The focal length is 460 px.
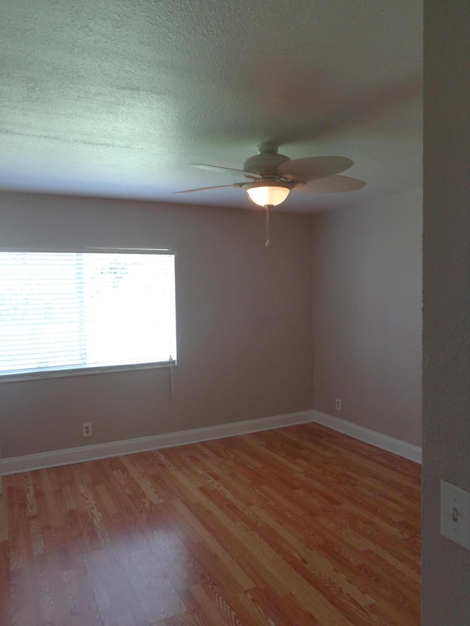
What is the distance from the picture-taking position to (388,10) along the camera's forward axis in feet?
4.80

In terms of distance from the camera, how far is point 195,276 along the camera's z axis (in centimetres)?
478

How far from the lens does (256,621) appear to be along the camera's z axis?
216 centimetres

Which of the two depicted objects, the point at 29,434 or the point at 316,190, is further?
the point at 29,434

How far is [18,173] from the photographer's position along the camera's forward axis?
3.37m

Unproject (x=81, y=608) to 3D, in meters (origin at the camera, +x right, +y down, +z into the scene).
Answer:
(-0.76, 1.47, 2.29)

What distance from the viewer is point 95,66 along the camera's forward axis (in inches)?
70.1

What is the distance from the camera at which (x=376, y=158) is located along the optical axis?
10.2ft

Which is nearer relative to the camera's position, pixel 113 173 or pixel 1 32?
pixel 1 32

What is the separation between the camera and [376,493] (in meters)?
3.52

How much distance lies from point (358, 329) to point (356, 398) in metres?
0.74

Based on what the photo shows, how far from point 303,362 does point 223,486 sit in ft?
7.05

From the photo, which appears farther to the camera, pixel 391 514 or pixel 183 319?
pixel 183 319

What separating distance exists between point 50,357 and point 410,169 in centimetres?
340

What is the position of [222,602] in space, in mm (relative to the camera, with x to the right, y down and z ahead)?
(-64, 1446, 2301)

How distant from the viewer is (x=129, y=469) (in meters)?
4.08

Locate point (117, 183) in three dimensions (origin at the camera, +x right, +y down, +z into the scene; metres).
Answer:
(-0.96, -1.05, 3.74)

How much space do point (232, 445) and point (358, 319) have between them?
1.85 m

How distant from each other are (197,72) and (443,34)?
3.86 ft

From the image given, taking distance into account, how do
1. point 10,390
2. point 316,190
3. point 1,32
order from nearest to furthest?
point 1,32
point 316,190
point 10,390

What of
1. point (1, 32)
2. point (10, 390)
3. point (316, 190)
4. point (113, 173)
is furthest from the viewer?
point (10, 390)

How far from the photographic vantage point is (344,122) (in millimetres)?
2420

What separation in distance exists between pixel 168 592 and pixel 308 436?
2.82 m
